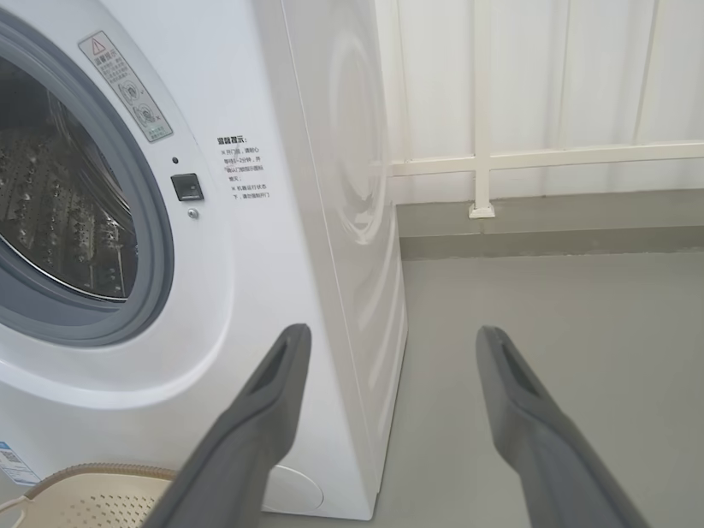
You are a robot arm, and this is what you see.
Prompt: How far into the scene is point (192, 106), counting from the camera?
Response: around 310 mm

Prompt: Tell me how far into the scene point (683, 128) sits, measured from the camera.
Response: around 1063 mm

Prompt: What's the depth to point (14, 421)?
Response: around 564 mm

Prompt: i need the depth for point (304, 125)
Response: around 346 mm

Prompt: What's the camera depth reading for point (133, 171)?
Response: around 366 mm

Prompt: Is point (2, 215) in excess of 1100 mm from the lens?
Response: no

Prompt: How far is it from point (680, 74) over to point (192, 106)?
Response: around 1223 mm

